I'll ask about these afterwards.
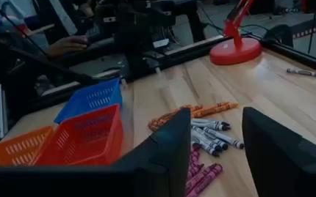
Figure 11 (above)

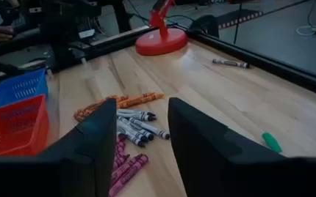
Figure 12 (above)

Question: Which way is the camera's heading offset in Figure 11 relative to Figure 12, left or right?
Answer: Left.

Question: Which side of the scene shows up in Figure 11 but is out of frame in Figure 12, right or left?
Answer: Left.

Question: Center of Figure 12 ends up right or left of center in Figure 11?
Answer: Right.

